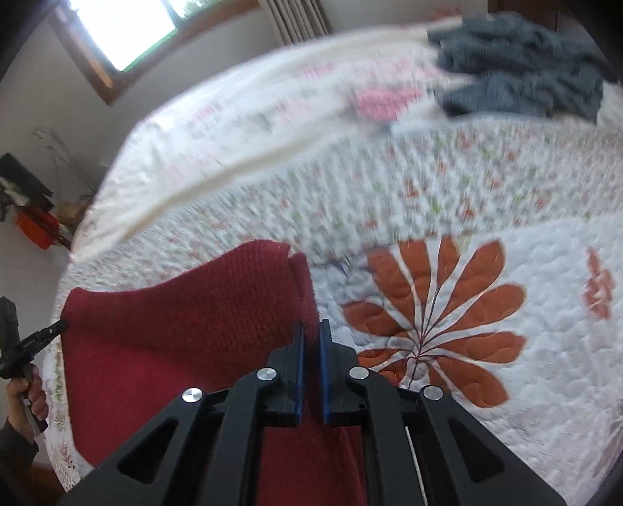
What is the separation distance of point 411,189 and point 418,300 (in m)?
0.123

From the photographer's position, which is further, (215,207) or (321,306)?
(215,207)

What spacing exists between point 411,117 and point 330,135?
0.130m

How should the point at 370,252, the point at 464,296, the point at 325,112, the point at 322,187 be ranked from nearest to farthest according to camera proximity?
the point at 464,296, the point at 370,252, the point at 322,187, the point at 325,112

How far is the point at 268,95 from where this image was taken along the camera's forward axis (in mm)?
496

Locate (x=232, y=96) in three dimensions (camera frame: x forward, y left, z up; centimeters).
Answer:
(59.8, 24.1, 48.6)

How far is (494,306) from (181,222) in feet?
1.329

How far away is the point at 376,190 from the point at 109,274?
497mm

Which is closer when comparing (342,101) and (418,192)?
(418,192)

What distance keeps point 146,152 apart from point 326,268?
2.636 feet

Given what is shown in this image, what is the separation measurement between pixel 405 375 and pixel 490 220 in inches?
6.53

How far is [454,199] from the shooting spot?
0.699 ft

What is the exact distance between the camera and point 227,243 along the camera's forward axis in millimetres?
287

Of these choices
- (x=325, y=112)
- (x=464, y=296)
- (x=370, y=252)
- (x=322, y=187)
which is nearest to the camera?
(x=464, y=296)

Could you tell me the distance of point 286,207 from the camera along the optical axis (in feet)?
0.937

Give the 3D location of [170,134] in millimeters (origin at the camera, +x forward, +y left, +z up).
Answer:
(622, 458, 397)

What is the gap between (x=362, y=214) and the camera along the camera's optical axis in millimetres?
242

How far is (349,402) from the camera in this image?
6.3cm

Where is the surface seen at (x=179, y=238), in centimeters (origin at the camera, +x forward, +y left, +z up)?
(31.8, 19.4, 2.4)

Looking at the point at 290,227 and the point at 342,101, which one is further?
the point at 342,101

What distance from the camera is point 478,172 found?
216 mm

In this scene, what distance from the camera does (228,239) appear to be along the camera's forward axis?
29.0 cm

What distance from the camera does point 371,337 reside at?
0.594ft
